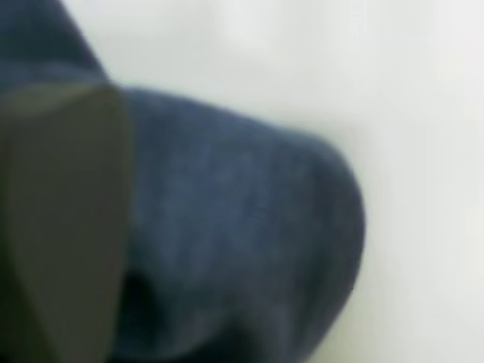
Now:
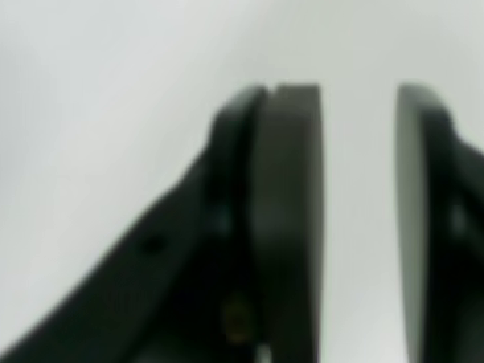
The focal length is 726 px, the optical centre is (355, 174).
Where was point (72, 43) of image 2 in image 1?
out of view
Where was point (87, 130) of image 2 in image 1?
out of view
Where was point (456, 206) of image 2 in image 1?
on the gripper
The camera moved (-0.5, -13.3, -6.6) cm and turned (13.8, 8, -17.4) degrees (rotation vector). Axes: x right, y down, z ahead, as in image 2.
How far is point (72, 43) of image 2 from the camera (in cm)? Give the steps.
Same point in image 1: out of view, so can't triangulate
Depth ≈ 28.1 cm
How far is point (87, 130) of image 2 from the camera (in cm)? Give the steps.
Same point in image 1: out of view, so can't triangulate
Depth ≈ 27.7 cm
